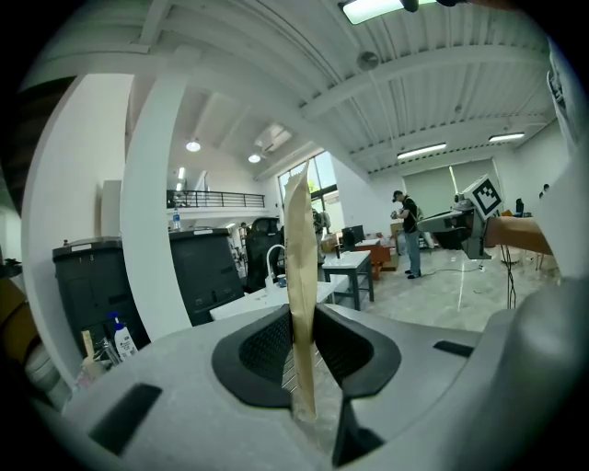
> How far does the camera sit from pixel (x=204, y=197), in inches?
212.5 in.
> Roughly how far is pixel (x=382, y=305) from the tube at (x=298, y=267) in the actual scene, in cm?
222.7 cm.
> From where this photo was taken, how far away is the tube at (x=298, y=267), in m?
0.091 m.
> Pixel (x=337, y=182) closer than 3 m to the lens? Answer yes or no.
No.
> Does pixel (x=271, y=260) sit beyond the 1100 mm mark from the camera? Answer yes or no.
Yes.
